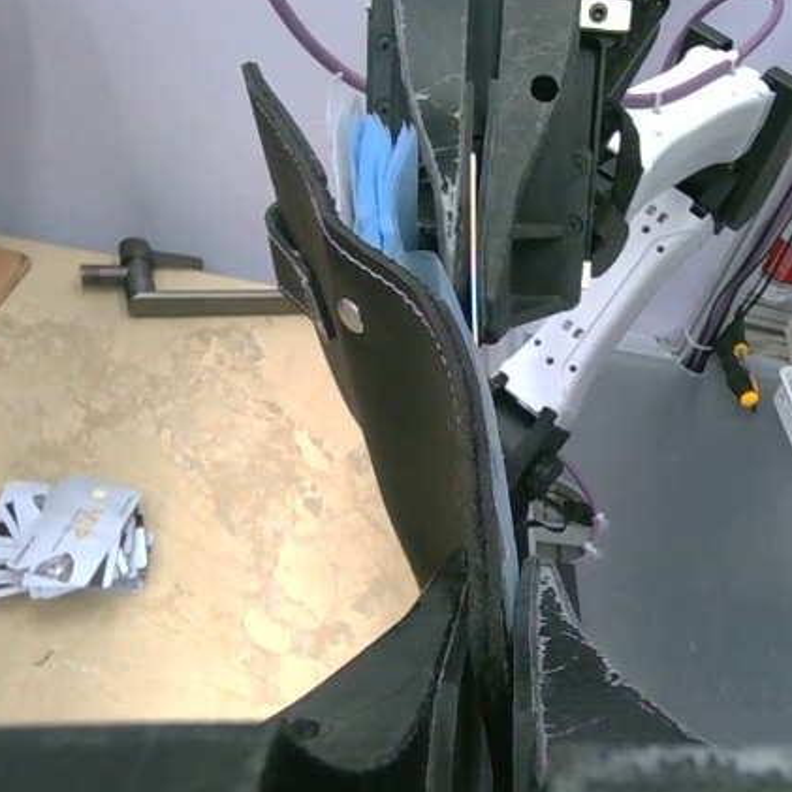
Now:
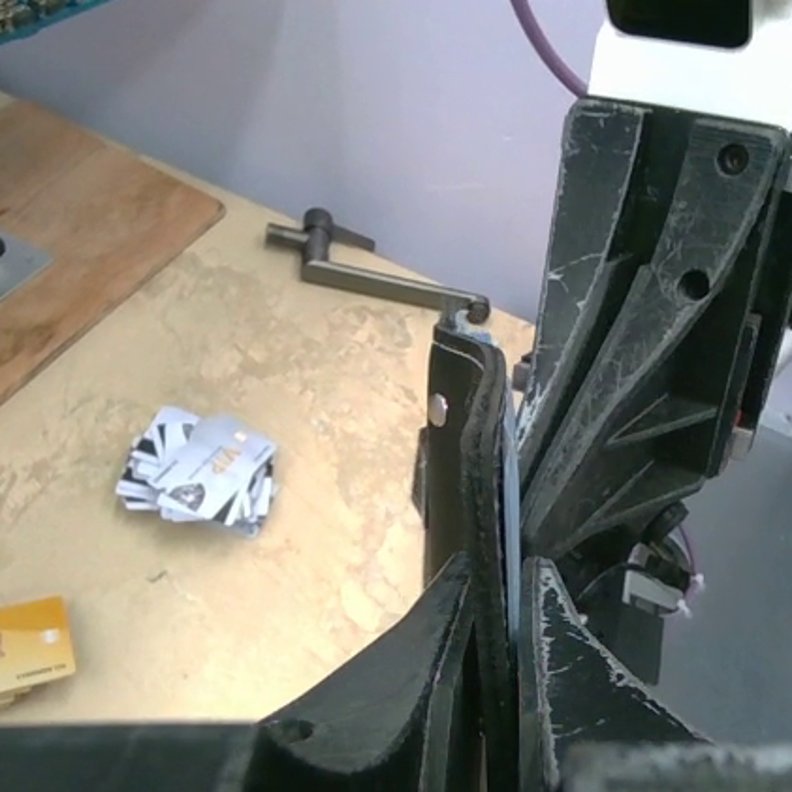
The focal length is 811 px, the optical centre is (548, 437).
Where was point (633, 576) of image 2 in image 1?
[535, 531]
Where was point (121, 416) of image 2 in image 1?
out of view
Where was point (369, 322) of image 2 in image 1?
[214, 343]
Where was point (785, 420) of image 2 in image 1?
[655, 342]
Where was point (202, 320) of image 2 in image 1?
[31, 383]
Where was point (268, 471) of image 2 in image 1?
[138, 521]
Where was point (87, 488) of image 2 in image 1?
out of view
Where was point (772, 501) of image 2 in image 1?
[657, 424]
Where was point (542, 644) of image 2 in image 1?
on the gripper
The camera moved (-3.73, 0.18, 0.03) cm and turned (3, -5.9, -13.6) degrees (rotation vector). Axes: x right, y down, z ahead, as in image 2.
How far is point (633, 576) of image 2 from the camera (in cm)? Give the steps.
Same point in image 1: (535, 531)
Lens distortion: small
With the camera's turn undone = (535, 531) rotated by (-3, 5.9, 13.6) degrees = (591, 578)
Shift in x = 591 − 633 = -42 px
Pixels from centre = 591 − 548 = 43 px
Depth = (focal length × move right − pixels from centre × move ahead) ÷ shift = (811 × (-3.73) − 43 × 0.03) ÷ (-42) = (-3025.03 − 1.29) ÷ (-42) = -3026.32 ÷ (-42) = 72.1 cm
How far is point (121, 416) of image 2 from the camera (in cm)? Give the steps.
Same point in image 1: out of view, so can't triangulate
Estimated depth ≈ 63.2 cm
